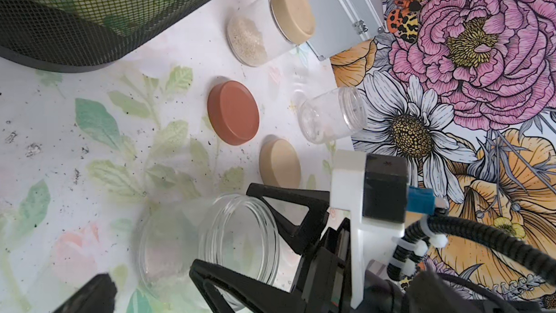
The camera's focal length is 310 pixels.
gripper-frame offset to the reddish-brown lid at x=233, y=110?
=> left 4.6 cm; down 8.7 cm; forward 30.4 cm
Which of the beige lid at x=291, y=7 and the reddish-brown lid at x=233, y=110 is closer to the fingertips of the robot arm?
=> the reddish-brown lid
